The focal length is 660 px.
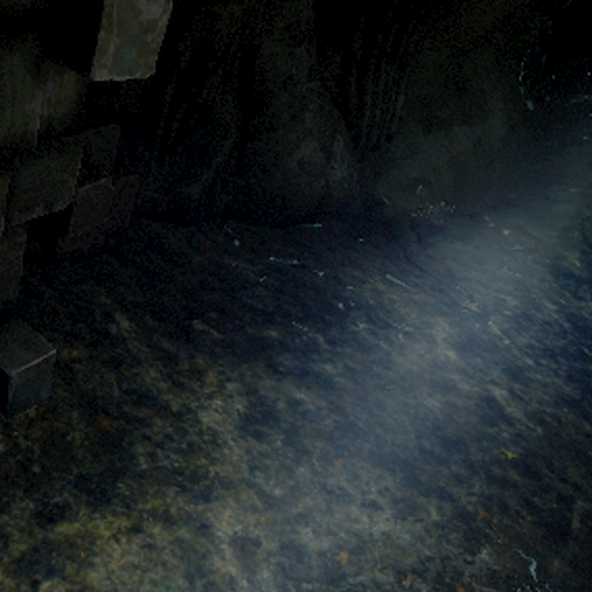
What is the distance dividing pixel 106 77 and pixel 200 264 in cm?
298

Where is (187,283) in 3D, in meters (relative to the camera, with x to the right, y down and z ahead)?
(-0.83, -0.08, 4.97)

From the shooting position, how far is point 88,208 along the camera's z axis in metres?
3.73

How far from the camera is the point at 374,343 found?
207 inches

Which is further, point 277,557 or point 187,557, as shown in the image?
point 277,557

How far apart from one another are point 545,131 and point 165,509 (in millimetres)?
9668

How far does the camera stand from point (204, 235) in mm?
5767

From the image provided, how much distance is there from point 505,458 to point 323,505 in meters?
1.60

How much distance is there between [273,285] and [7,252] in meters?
2.82

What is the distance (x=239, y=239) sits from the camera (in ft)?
19.9

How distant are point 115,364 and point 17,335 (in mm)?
752

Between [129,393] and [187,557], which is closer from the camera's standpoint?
[187,557]

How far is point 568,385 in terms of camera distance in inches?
232

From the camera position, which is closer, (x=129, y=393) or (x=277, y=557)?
(x=277, y=557)

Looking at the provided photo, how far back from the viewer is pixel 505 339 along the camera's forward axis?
630cm

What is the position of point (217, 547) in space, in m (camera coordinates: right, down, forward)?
(-0.38, 1.19, 2.99)

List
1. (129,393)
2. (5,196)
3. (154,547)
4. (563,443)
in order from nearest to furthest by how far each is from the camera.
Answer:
(5,196) → (154,547) → (129,393) → (563,443)

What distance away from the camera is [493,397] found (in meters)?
5.17

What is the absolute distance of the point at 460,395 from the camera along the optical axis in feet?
16.5

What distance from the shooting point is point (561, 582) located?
12.1 ft

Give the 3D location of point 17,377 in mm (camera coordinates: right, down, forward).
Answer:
(-1268, 370, 2863)

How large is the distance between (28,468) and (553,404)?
13.5ft

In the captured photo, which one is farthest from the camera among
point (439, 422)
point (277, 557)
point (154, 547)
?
point (439, 422)
